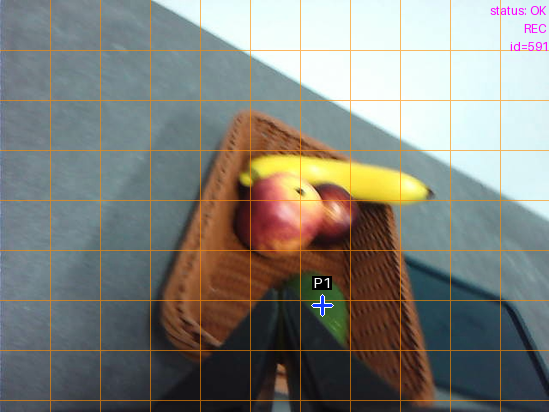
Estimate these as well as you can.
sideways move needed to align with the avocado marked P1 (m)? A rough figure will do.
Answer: right by 0.03 meters
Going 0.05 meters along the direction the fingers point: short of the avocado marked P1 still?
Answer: yes
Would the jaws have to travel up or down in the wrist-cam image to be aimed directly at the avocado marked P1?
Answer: down
